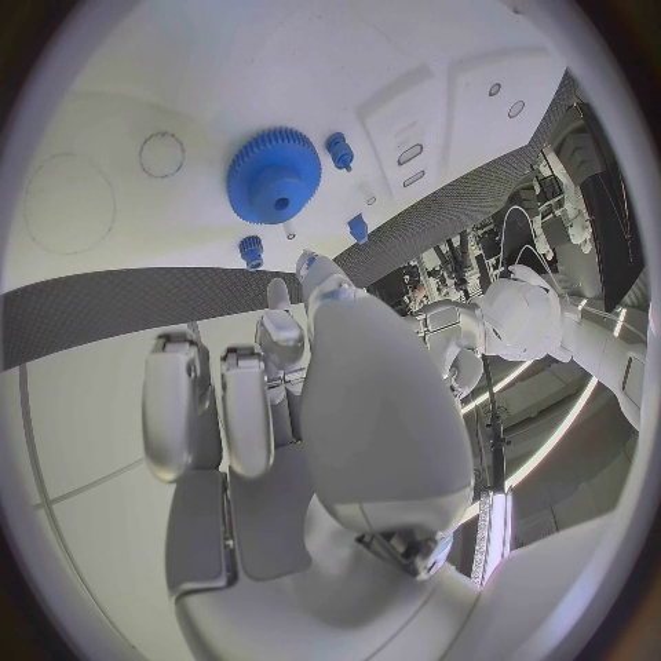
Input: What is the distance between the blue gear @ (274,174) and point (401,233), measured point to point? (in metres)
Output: 0.302 meters
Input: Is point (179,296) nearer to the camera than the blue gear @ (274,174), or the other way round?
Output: the blue gear @ (274,174)
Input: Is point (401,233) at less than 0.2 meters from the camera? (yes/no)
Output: no
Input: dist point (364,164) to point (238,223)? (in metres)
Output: 0.110 meters
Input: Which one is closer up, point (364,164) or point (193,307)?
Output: point (364,164)
